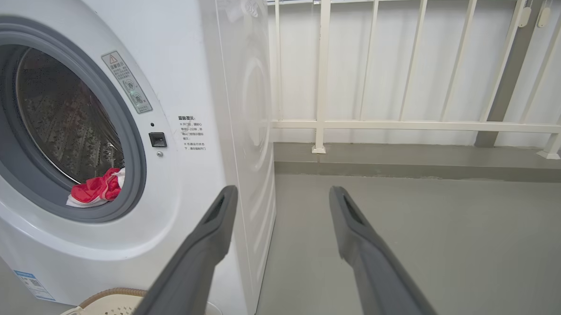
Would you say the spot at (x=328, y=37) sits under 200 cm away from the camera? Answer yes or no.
Yes

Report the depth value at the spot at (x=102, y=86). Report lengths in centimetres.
About 29.6 cm from the camera.

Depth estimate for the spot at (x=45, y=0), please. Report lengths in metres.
Approximately 0.251 m.

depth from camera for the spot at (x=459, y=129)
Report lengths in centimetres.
106.9 cm.

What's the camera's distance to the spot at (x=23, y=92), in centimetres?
Close to 41.0 cm.

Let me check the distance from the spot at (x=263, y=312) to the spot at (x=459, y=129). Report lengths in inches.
About 44.7 in.

